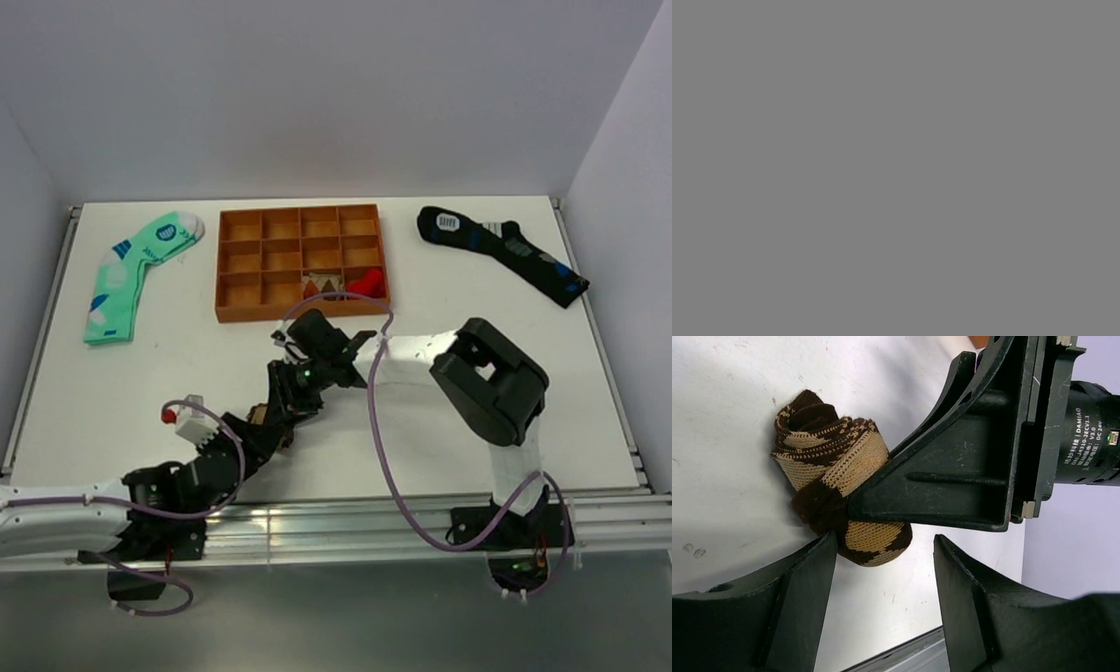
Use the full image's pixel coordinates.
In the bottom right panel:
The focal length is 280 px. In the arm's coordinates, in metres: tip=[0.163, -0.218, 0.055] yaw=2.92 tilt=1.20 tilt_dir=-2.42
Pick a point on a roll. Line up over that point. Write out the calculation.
Roll: at (830, 479)
Going straight down, the gripper lands at: (882, 538)
Gap right in the picture: about -0.031 m
Gap up in the picture: about 0.030 m
Picture right, in the arm's axes = (cos(yaw), sin(yaw)) = (cos(2.92), sin(2.92)) = (-0.976, 0.220)
Picture up, in the arm's axes = (-sin(yaw), cos(yaw)) = (-0.220, -0.976)
Move = gap right * picture right + gap up * picture up = -0.031 * (-0.976, 0.220) + 0.030 * (-0.220, -0.976) = (0.024, -0.036) m
Goal = tip + move = (0.163, -0.218) + (0.024, -0.036) = (0.187, -0.254) m
Distance to move = sqrt(0.024^2 + (-0.036)^2) = 0.043 m
Lined up before moving (within 0.02 m)? 0.043 >= 0.02, so no
